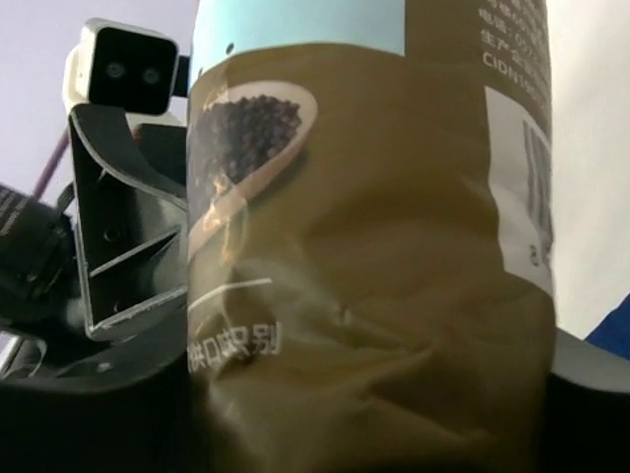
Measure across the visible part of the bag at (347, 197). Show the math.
Real size ≈ 6.1 cm
Edge pixels: (188, 197), (548, 197)
Size in pixels = 548 - 188 = 360 px
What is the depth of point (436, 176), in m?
0.075
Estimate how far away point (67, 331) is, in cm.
29.2
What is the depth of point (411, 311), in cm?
6.8
